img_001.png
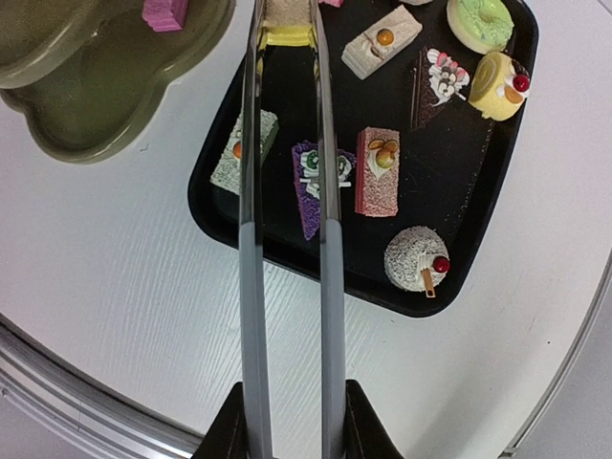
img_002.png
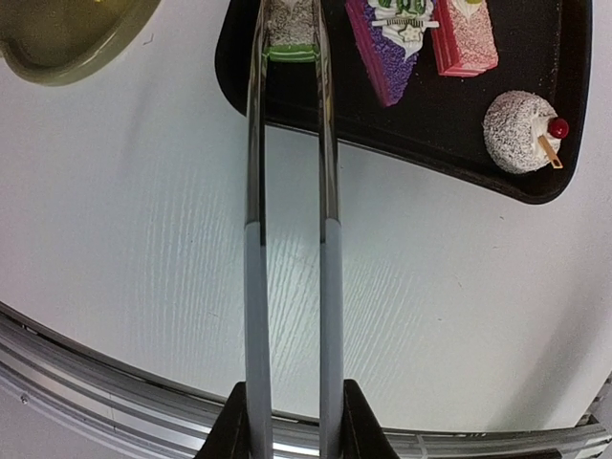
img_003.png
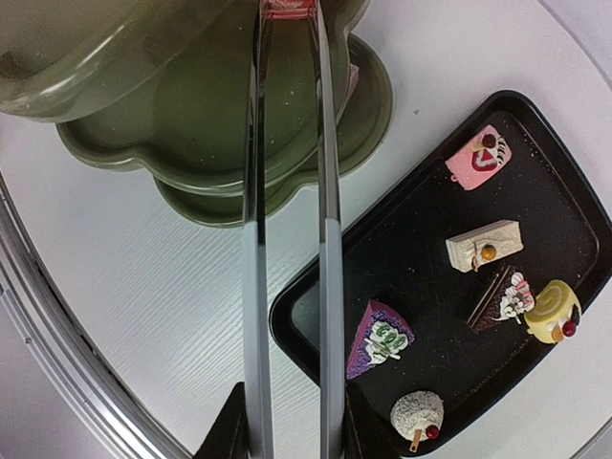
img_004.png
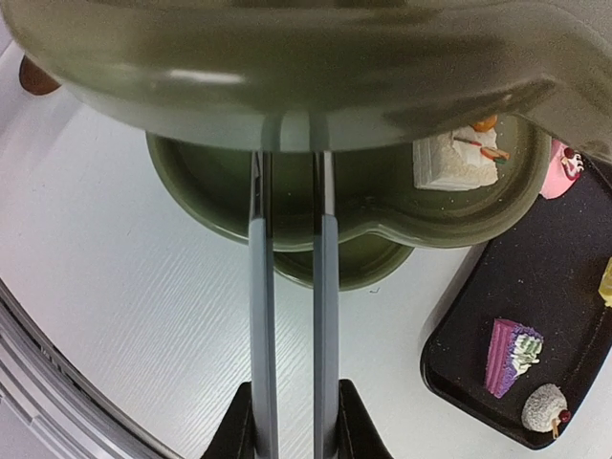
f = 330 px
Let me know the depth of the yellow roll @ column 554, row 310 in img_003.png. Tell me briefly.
Depth: 0.24 m.

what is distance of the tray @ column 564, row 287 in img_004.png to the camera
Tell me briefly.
Estimated at 0.28 m.

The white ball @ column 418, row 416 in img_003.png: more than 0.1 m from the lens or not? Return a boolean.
True

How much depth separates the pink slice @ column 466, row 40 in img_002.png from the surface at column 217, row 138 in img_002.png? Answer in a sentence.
The gap is 0.05 m.

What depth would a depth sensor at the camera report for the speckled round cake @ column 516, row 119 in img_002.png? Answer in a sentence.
I'd estimate 0.16 m.

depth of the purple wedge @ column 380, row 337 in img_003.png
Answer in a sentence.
Its depth is about 0.26 m.

